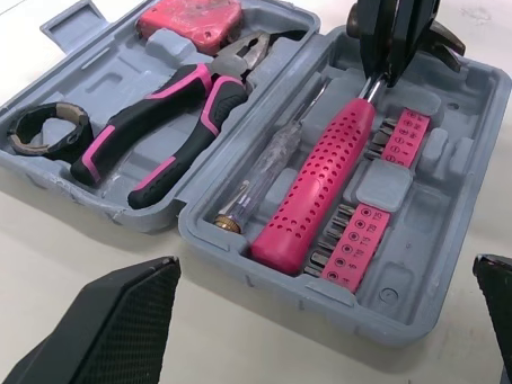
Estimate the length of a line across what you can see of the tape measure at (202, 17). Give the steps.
True size ≈ 6.1 cm
Opposite edges: (153, 5), (238, 27)
Size in the image = √((238 − 153)² + (27 − 5)²) = 88 px
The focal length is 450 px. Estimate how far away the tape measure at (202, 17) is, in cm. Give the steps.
Distance = focal length × true size ÷ size in the image = 450 × 6.1 ÷ 88 = 31.2 cm
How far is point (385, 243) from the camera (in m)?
0.21
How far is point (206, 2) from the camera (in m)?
0.30
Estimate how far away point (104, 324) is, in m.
0.07
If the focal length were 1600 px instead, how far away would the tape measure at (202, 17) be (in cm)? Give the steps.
Distance = focal length × true size ÷ size in the image = 1600 × 6.1 ÷ 88 = 110.9 cm
